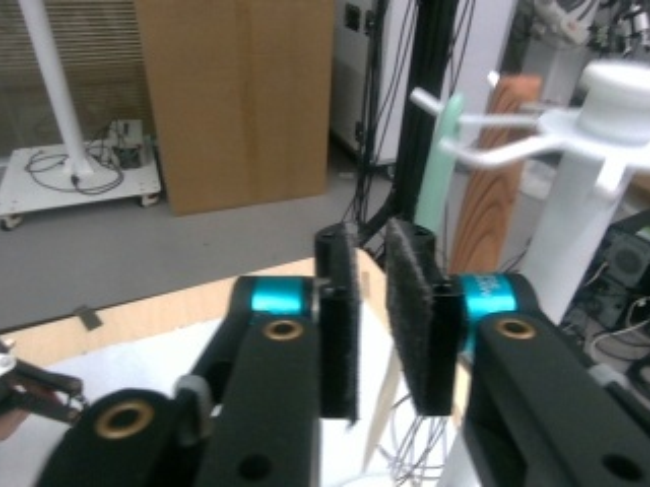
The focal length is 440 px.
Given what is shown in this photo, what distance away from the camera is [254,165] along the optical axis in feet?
6.52

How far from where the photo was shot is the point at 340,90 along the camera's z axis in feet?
7.70

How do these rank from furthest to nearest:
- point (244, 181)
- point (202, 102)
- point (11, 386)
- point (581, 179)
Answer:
point (244, 181) > point (202, 102) > point (11, 386) > point (581, 179)

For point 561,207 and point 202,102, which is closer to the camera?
point 561,207

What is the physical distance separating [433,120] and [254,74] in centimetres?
78.2

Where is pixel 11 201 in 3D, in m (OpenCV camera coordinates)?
(-1.327, -0.176, 1.849)

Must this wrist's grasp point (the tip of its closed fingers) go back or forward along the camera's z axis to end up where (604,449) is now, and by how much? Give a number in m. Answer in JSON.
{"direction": "back", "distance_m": 0.064}

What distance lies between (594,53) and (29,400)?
128.70 inches

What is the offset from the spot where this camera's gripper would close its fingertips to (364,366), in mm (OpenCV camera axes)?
(42, 149, 453)

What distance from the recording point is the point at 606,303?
1516mm

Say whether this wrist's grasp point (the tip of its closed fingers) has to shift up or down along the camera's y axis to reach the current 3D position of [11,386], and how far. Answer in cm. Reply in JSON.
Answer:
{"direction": "down", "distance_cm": 9.4}

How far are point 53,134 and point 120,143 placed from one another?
506 mm

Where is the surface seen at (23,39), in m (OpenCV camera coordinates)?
(-1.408, -0.953, 2.038)

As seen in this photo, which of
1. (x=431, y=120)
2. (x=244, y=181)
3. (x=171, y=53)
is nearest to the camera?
(x=431, y=120)

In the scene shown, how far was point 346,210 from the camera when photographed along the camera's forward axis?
2.09 metres

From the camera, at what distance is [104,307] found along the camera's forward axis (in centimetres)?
150.1

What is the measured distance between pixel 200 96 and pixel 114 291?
810 mm

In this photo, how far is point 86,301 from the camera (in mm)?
1518

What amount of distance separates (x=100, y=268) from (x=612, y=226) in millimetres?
1805

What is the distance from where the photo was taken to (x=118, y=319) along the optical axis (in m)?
0.64

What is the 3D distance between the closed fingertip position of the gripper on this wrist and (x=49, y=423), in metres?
0.52

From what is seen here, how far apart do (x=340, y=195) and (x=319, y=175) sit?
14.1cm

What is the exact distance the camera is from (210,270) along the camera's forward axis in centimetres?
168.0

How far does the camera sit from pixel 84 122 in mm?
2245

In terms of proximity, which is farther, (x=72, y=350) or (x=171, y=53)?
(x=171, y=53)

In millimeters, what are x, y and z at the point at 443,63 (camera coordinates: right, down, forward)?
(336, -509, 1243)

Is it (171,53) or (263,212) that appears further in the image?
(263,212)
